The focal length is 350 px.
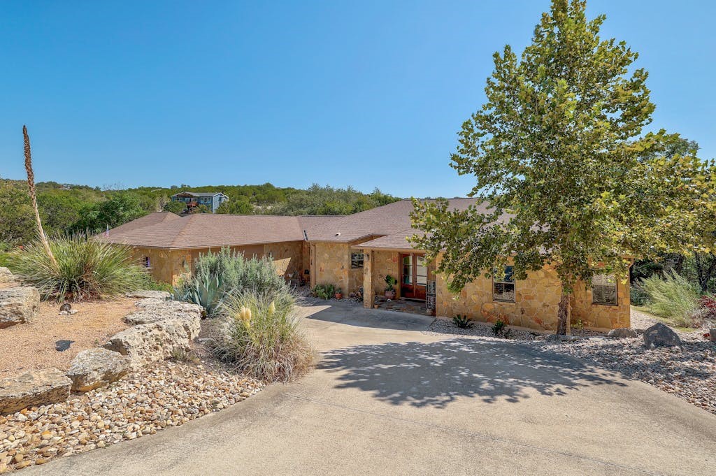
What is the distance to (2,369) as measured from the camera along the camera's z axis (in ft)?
13.9

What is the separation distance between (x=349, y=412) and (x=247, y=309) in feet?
8.34

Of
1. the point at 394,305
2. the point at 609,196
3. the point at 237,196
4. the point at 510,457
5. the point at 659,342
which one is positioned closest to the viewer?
the point at 510,457

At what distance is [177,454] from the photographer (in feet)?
12.0

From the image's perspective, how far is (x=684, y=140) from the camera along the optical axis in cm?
1925

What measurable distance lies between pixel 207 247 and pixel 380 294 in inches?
316

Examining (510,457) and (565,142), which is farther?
(565,142)

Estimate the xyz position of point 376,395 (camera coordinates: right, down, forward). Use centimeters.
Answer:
(28, 243, 533)

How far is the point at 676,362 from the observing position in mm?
6539

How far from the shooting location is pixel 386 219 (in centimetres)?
1752

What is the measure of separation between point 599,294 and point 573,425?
7.63 m

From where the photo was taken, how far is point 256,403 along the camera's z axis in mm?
4945

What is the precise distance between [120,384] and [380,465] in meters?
3.57

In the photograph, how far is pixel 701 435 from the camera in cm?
423

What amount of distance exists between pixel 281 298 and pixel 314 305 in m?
6.13

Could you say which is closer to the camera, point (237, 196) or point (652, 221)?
point (652, 221)

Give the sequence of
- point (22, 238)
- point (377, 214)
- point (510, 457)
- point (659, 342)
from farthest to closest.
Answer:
point (22, 238) → point (377, 214) → point (659, 342) → point (510, 457)

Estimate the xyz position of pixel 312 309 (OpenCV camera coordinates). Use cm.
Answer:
(-180, 281, 1365)

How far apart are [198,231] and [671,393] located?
1707cm

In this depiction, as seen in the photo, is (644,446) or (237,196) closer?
(644,446)

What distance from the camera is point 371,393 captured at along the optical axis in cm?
540

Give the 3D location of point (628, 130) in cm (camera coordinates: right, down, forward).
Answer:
(592, -235, 757)

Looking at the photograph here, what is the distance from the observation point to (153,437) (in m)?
3.96
